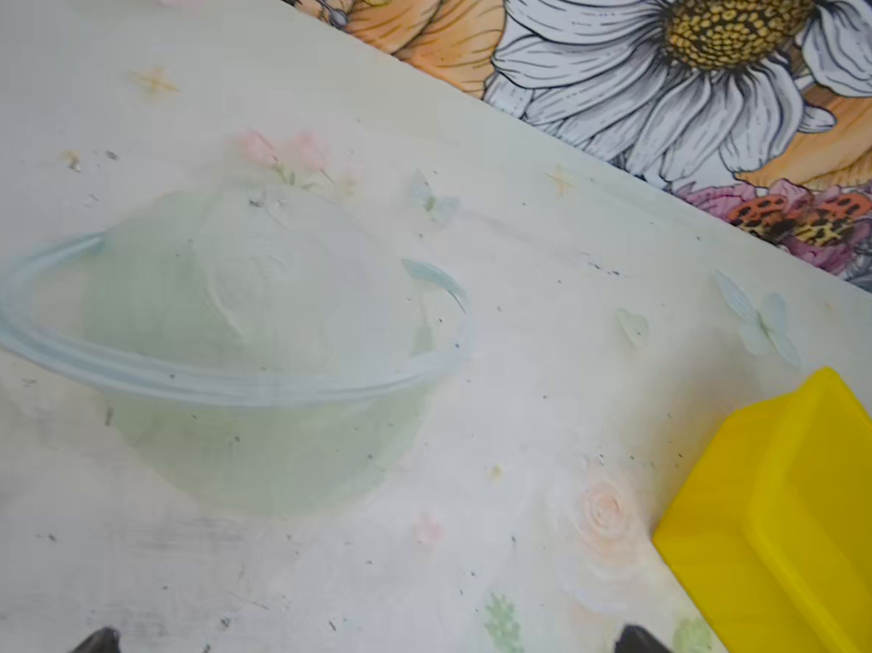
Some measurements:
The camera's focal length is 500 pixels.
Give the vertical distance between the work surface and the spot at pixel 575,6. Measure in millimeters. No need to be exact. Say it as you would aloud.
eighty-three millimetres
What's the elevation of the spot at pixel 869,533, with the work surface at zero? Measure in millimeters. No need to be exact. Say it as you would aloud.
thirty-one millimetres
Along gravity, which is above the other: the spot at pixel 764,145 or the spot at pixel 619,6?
the spot at pixel 619,6
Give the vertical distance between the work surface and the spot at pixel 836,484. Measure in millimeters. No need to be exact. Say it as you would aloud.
thirty-four millimetres
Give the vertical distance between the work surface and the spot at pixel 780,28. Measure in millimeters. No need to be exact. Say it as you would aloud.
one hundred thirty-nine millimetres
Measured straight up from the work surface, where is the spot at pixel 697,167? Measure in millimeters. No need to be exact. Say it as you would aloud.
twenty-eight millimetres
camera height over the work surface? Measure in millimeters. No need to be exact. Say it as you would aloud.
two hundred fifty-two millimetres
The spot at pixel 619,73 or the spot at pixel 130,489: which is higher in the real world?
the spot at pixel 619,73
